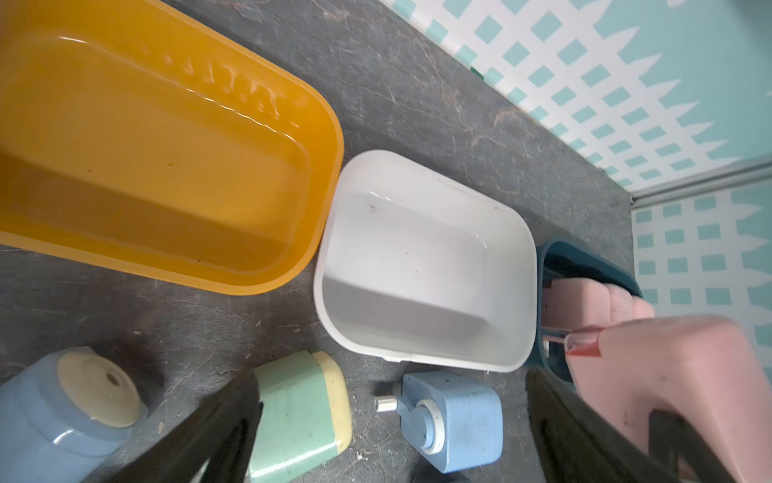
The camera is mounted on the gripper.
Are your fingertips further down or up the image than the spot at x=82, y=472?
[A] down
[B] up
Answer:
B
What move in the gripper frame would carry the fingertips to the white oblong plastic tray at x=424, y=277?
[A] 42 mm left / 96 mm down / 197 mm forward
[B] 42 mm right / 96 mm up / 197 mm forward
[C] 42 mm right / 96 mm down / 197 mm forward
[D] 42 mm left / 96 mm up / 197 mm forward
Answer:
C
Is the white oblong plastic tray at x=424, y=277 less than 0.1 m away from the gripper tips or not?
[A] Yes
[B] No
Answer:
B
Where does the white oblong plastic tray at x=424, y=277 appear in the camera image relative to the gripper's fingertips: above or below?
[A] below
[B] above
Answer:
B
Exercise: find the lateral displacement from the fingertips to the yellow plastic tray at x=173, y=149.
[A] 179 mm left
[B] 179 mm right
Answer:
A
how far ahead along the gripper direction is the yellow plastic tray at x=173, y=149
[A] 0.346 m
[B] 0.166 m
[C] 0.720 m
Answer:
B
